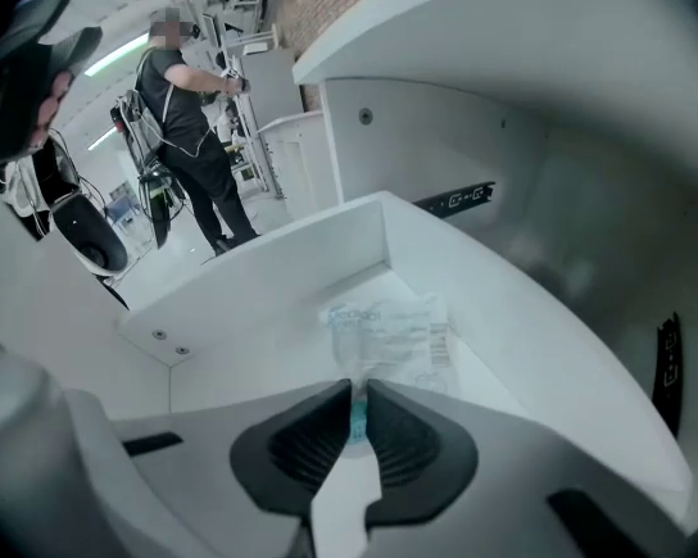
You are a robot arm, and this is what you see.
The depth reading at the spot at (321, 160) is 643 millimeters.
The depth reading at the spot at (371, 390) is 92 millimeters.
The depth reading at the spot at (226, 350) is 172 millimeters.
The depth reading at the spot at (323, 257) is 183 millimeters.
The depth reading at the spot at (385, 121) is 155 millimeters.
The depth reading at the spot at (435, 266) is 149 millimeters.
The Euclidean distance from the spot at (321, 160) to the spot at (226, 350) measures 687 millimeters.
